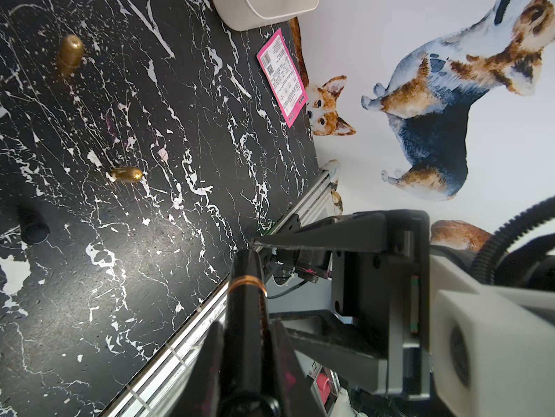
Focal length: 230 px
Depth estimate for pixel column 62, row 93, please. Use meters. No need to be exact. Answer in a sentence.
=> The camera sees pixel column 62, row 93 at a depth of 0.24 meters.
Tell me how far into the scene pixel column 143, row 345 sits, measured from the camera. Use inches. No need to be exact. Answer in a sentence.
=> The range from the camera to pixel column 143, row 345 is 14 inches.
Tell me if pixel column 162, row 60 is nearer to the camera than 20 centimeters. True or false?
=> False
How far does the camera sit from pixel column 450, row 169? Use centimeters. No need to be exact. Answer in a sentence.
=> Relative to the camera, pixel column 450, row 169 sits at a depth of 57 centimeters.
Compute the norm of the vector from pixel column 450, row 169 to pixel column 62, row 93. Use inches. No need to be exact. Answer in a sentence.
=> The vector from pixel column 450, row 169 to pixel column 62, row 93 has a length of 28 inches.
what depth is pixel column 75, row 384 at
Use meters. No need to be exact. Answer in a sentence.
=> Pixel column 75, row 384 has a depth from the camera of 0.28 meters.
